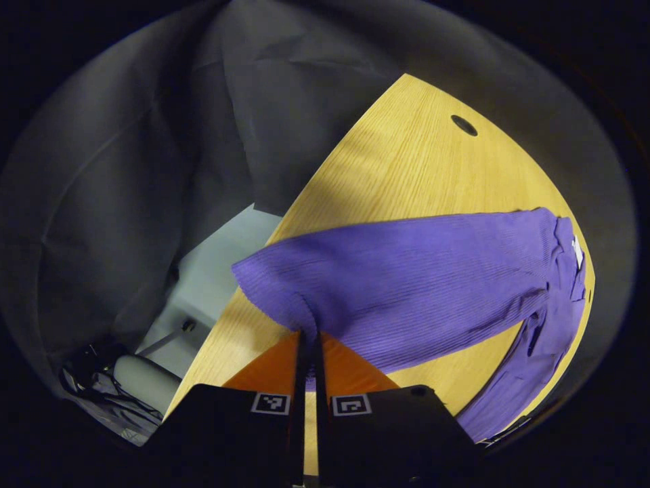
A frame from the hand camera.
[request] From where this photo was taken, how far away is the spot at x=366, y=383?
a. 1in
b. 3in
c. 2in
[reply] b. 3in
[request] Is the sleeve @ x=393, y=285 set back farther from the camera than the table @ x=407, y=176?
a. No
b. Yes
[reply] a. No
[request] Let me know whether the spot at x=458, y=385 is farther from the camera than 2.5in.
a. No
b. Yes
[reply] b. Yes
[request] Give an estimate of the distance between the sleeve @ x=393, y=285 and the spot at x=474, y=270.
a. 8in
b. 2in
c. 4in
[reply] c. 4in
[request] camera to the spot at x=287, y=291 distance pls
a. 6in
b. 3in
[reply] a. 6in
